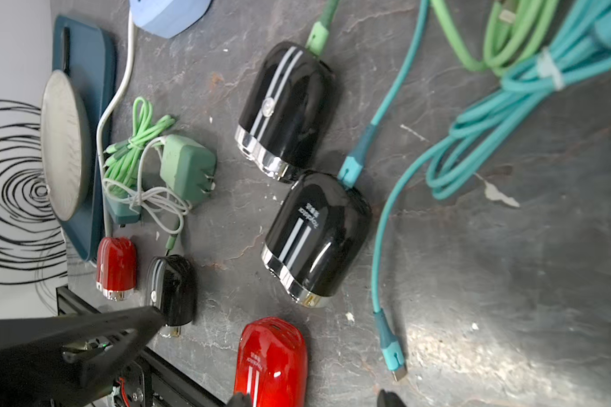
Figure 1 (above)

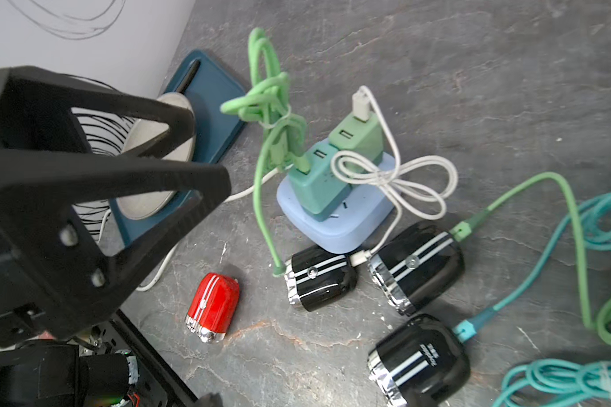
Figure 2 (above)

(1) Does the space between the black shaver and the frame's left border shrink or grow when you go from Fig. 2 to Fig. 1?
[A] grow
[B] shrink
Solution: B
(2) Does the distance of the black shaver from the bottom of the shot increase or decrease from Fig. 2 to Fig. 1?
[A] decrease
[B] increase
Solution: B
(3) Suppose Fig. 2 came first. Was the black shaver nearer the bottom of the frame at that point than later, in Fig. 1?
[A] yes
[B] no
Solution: A
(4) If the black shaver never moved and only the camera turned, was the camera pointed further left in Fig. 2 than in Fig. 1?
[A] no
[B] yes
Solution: B
